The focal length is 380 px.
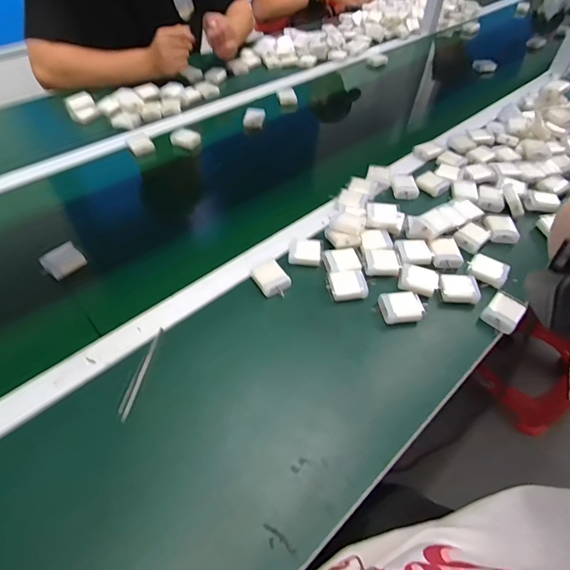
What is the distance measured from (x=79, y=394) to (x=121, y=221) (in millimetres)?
2025

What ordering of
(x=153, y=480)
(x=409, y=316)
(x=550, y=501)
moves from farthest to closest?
(x=409, y=316), (x=153, y=480), (x=550, y=501)

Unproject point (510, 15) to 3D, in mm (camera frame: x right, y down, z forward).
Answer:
(911, -1089, 1529)

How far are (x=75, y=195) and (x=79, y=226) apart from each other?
0.569 feet

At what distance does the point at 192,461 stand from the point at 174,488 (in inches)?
1.33

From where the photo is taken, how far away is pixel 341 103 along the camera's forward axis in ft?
5.773

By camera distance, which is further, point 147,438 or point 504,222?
point 504,222

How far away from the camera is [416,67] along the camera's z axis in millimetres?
1337

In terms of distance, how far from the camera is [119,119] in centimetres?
81.9

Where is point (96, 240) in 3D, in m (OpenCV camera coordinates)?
(-1.139, -0.267, 2.283)

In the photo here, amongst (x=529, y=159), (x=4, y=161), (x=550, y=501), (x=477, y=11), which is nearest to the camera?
(x=550, y=501)

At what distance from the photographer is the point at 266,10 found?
1.384 meters

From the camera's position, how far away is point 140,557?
1.295 feet

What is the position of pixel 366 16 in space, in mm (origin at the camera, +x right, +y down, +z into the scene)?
(267, -876, 1231)

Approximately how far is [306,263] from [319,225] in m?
0.094

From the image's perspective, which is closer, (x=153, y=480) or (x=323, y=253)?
(x=153, y=480)

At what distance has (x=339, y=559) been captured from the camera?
0.390 meters

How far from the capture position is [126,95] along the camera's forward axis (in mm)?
864

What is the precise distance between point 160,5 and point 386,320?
46.06 inches

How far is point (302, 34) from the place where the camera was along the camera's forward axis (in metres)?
1.086

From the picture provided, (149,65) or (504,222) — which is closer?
(504,222)

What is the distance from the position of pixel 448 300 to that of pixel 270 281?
0.249 m

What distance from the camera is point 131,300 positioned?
2.669 m
